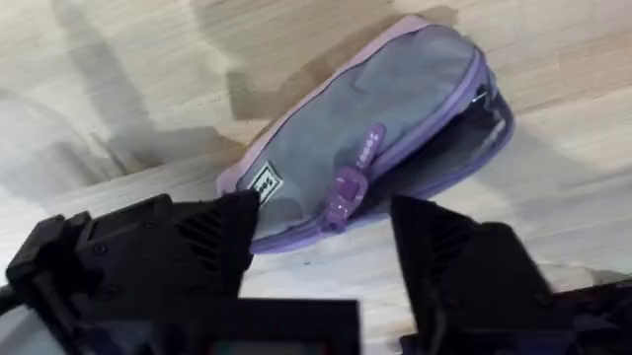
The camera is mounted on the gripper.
Q: How far off is point 477,145 from whoever took this picture?
a) 20.4 cm b) 10.0 cm c) 41.3 cm d) 4.9 cm
A: a) 20.4 cm
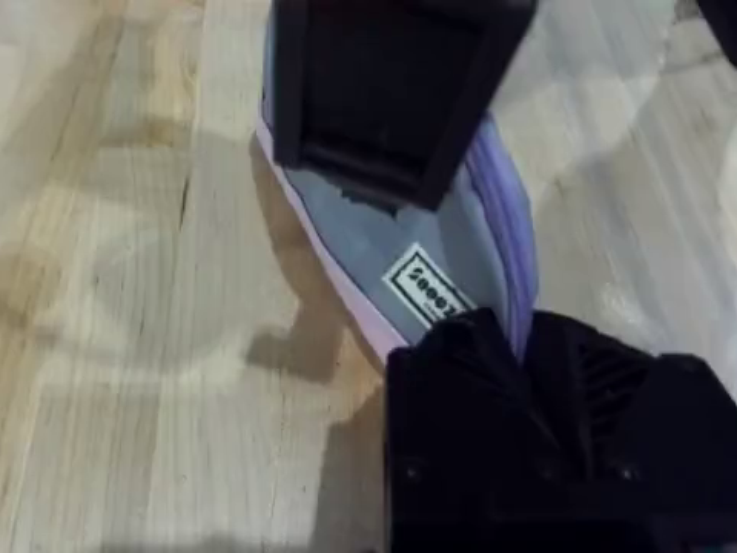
Q: How far off is point 56,318 from whoever took this picture?
a) 49.2 cm b) 24.5 cm c) 98.8 cm d) 198.4 cm
A: b) 24.5 cm
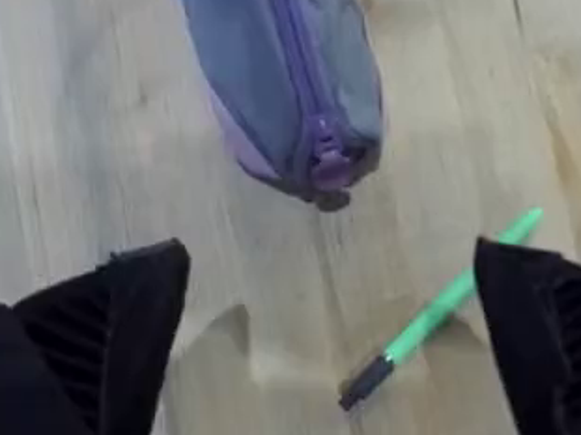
Q: How far off is point 163,127 from whoever took this picture?
a) 19.7 cm b) 36.4 cm
A: b) 36.4 cm
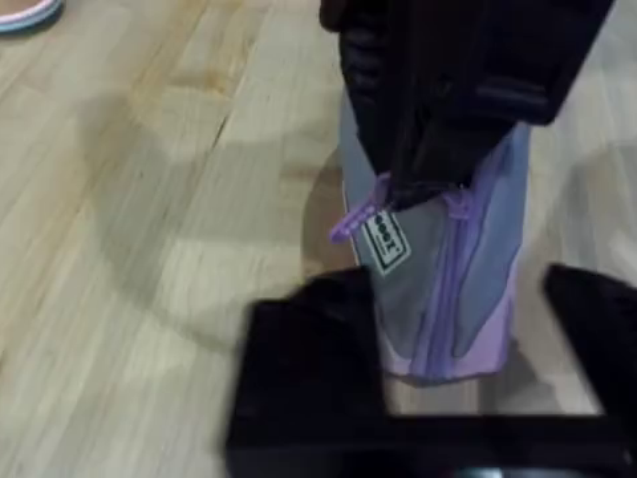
Q: How far off is the bag near 451,286 from whoever took this picture?
a) 37.7 cm b) 19.9 cm c) 71.4 cm d) 135.3 cm
A: b) 19.9 cm
